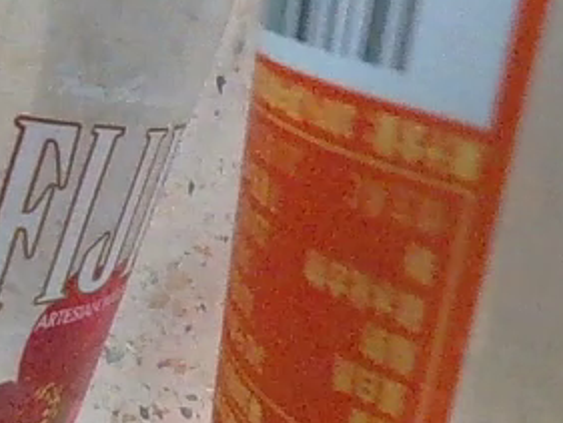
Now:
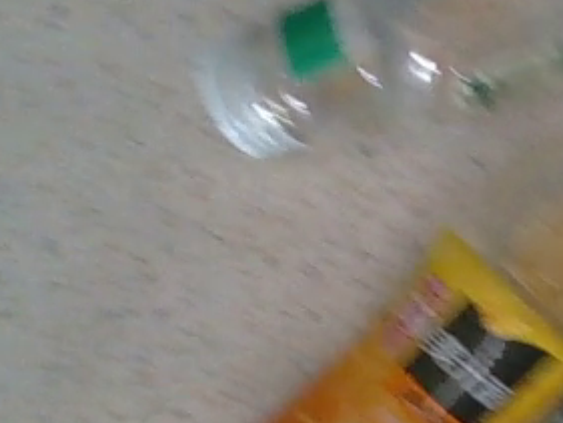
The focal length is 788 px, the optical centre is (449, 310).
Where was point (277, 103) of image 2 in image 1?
out of view
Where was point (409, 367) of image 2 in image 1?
out of view
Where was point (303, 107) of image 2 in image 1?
out of view
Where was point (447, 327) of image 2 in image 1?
out of view
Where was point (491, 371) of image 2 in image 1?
out of view
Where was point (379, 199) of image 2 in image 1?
out of view
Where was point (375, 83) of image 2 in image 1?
out of view
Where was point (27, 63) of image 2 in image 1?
out of view
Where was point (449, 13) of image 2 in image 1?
out of view
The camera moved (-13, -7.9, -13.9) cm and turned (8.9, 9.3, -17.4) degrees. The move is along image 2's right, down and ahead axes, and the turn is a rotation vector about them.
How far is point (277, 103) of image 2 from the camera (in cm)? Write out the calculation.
Same point in image 1: out of view, so can't triangulate
Depth by eye ≈ 24.1 cm
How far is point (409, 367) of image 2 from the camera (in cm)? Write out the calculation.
Same point in image 1: out of view, so can't triangulate
Depth by eye ≈ 21.3 cm
